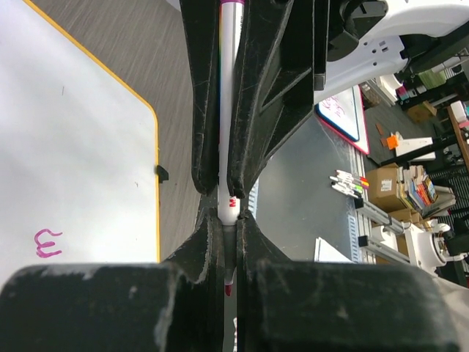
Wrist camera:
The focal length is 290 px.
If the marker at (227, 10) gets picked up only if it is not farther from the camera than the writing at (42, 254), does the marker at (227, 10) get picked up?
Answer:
yes
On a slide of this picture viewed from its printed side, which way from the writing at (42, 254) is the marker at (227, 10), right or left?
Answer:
right
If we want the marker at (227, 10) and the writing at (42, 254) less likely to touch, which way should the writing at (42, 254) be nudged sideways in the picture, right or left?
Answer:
left
